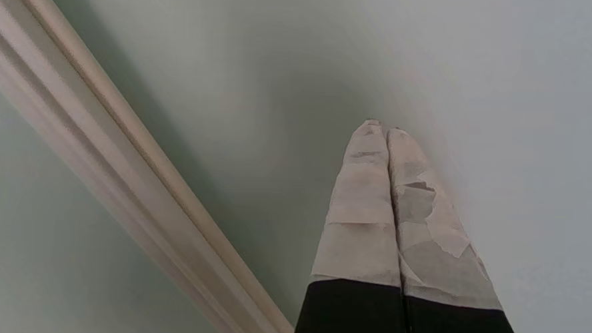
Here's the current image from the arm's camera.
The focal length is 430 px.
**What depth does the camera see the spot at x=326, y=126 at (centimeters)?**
Seen from the camera, the spot at x=326, y=126 lies at a depth of 20.5 centimeters.

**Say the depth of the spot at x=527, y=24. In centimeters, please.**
In camera coordinates, the spot at x=527, y=24 has a depth of 19.6 centimeters.

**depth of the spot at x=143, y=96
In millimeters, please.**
The spot at x=143, y=96 has a depth from the camera of 188 millimeters.

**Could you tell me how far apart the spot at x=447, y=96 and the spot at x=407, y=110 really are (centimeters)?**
A straight line from the spot at x=447, y=96 to the spot at x=407, y=110 would be 2.2 centimeters long.

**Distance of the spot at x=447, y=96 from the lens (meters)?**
Relative to the camera, the spot at x=447, y=96 sits at a depth of 0.208 meters.

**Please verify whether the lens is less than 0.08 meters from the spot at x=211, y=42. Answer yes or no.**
No.

